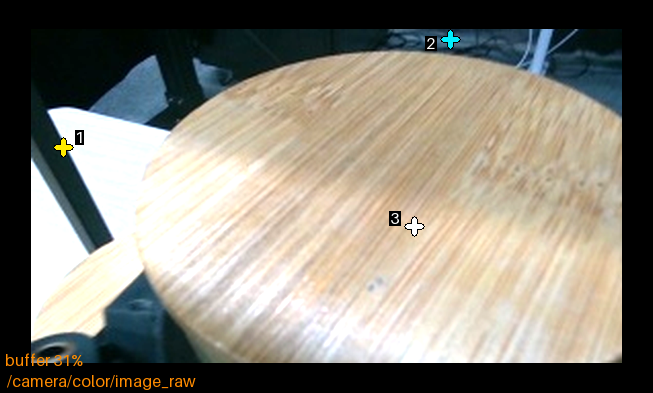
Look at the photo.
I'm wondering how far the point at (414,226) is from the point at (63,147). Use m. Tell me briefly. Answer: approx 0.172m
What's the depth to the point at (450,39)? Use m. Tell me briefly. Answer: Estimated at 2.012m.
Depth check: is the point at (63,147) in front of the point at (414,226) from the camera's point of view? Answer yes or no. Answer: no
